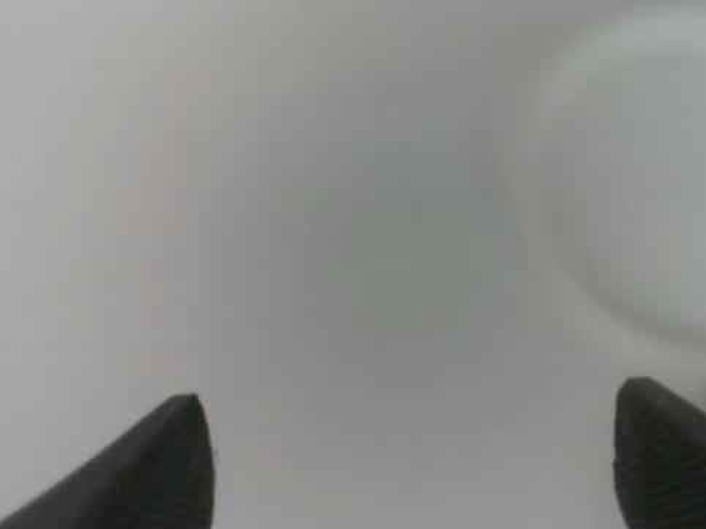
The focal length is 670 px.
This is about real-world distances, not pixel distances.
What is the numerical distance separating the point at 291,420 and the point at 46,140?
19.4 centimetres

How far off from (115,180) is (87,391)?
0.11m

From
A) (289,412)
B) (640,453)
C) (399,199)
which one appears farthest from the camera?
(399,199)

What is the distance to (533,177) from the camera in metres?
0.35

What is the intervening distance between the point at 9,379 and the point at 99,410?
0.146 ft

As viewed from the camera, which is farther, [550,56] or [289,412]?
[550,56]

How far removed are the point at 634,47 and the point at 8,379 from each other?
0.37m

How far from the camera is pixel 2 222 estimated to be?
341 mm

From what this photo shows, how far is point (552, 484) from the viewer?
30.2 centimetres

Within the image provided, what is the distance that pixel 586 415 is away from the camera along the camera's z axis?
0.31 meters

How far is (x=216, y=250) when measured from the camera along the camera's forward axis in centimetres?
33.8

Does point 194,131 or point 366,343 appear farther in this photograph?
point 194,131

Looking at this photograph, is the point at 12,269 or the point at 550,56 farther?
the point at 550,56

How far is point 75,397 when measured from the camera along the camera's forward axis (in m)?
0.32

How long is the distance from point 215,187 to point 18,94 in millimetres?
116

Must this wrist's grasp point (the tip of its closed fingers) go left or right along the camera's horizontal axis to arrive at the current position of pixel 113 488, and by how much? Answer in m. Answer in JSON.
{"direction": "left", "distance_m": 0.042}

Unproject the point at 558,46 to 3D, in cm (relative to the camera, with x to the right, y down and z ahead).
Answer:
(11.6, -12.4, 37.3)

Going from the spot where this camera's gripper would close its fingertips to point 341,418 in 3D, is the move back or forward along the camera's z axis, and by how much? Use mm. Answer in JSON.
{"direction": "forward", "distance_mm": 194}

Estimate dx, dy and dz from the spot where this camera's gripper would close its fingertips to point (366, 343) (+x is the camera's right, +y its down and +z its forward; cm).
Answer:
(-0.5, 0.7, 20.4)

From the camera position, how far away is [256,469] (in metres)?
0.31

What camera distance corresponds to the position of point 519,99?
363 millimetres

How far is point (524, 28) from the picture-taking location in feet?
1.23

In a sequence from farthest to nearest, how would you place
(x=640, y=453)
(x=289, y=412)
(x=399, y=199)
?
1. (x=399, y=199)
2. (x=289, y=412)
3. (x=640, y=453)

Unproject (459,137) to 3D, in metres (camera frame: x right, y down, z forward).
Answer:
(0.057, -0.069, 0.356)

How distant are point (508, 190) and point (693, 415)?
0.26 metres

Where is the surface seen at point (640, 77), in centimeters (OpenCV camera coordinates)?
(16.2, -10.6, 36.8)

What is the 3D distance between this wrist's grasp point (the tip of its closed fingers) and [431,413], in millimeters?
199
